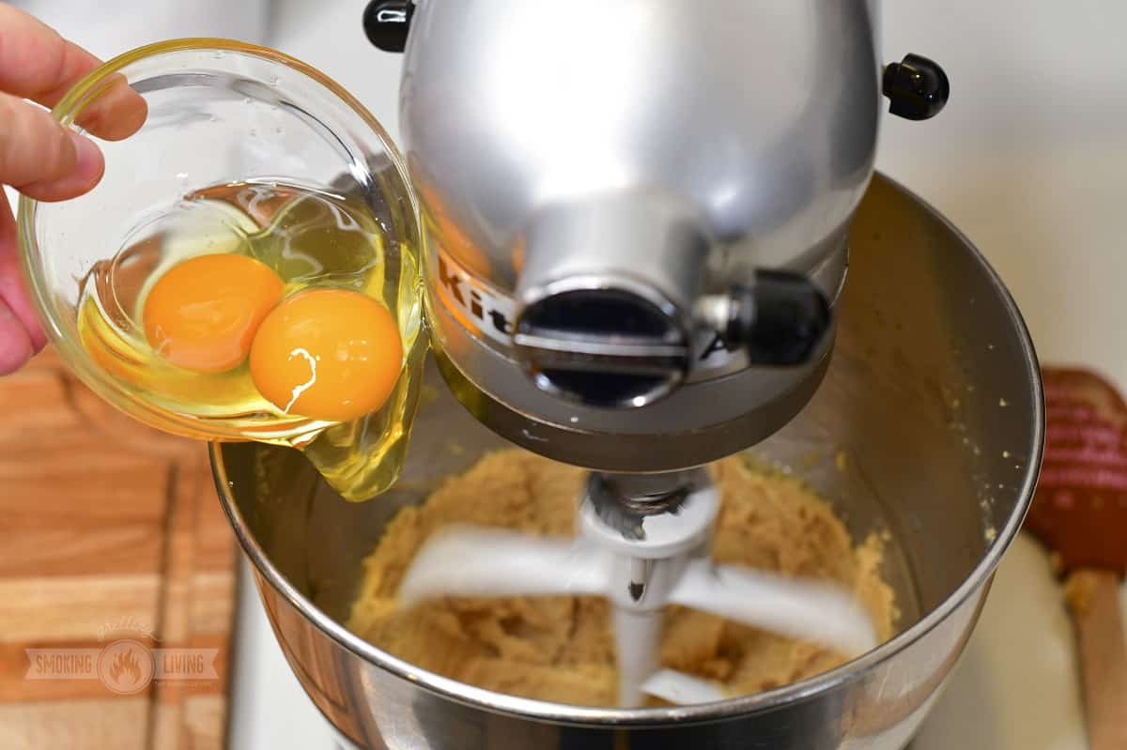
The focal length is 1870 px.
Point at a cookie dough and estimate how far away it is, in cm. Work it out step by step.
Position in the image: (582, 625)
Endpoints: (357, 598), (880, 580)
Span in the image = sqrt((880 - 357)^2 + (598 - 580)^2) = 523 px
True span ≈ 16.0 cm
Distance from the camera = focal length * true span / span in the image = 1870 * 16.0 / 523 = 57.2 cm
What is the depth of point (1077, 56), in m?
0.665
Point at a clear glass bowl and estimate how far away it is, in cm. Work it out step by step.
Position in the image: (212, 150)
Endpoints: (19, 210), (408, 187)
Span in the image = sqrt((408 - 19)^2 + (210 - 187)^2) = 390 px
True span ≈ 10.1 cm
Distance from the camera = focal length * true span / span in the image = 1870 * 10.1 / 390 = 48.4 cm
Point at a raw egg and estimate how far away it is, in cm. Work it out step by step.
Position in the image: (327, 355)
Endpoints: (250, 361), (402, 348)
Span in the image = sqrt((402 - 250)^2 + (361 - 348)^2) = 153 px
True span ≈ 3.7 cm
Distance from the camera = focal length * true span / span in the image = 1870 * 3.7 / 153 = 45.2 cm
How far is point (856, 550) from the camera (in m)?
0.590
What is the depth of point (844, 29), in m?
0.389
